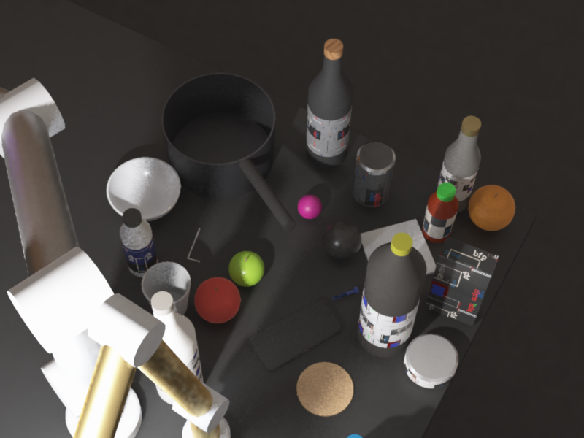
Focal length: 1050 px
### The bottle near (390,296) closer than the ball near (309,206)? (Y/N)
Y

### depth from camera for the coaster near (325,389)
I'd estimate 1.70 m.

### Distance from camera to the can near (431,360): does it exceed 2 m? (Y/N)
N

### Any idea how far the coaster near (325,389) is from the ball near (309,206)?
That's roughly 0.33 m.

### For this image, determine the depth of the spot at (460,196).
Close to 1.83 m.

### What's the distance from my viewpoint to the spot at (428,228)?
1.82 m.

